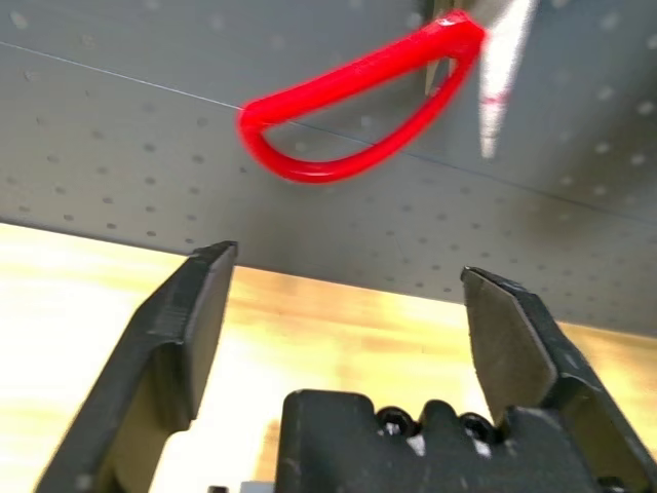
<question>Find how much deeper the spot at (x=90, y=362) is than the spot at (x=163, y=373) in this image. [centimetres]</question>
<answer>13.9 centimetres</answer>
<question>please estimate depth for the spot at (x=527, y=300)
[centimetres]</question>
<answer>9.5 centimetres</answer>
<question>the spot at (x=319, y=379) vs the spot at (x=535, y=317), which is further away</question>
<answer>The spot at (x=319, y=379)</answer>
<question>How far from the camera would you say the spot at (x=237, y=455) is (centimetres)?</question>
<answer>20.7 centimetres</answer>
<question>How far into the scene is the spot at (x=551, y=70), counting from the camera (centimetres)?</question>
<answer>17.1 centimetres</answer>
